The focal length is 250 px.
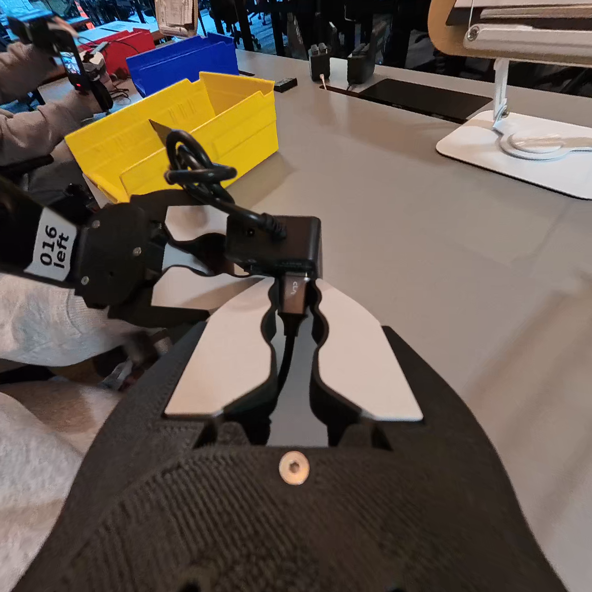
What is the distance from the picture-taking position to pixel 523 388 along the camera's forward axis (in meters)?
0.203

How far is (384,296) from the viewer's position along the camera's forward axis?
0.887ft

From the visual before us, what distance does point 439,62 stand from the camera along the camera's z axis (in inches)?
71.35

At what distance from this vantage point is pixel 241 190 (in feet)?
1.391

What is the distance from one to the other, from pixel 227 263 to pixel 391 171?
33.1cm

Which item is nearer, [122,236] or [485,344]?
[122,236]

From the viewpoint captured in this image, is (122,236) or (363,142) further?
(363,142)

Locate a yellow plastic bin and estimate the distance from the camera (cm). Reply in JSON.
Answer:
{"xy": [231, 137], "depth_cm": 38.7}

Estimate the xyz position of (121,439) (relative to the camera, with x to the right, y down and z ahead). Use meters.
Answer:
(-0.041, 0.034, 0.058)

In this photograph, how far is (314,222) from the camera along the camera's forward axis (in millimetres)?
114

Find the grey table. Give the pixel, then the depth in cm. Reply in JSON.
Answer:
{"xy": [416, 240], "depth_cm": 30.7}

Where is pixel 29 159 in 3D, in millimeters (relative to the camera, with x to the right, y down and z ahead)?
(-774, -396, 720)

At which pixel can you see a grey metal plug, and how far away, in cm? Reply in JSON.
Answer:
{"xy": [293, 296], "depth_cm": 12.7}

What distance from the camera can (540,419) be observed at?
190 millimetres

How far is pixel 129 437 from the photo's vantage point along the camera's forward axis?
5.8cm

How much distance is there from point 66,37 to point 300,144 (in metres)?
0.664

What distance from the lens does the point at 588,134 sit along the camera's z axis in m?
0.361

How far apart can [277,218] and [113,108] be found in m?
1.088

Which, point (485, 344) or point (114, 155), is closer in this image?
point (485, 344)

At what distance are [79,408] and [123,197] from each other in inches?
11.75
